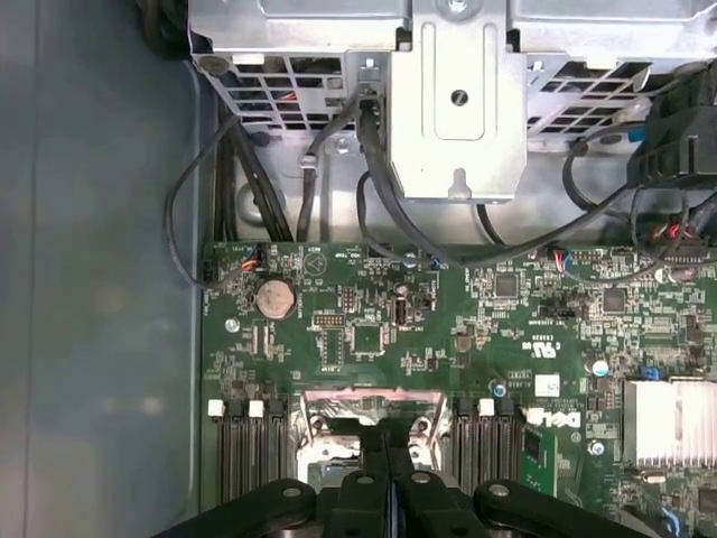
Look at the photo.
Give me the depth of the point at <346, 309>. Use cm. 23.7
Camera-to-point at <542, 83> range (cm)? 18.3
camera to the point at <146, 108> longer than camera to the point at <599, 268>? nope
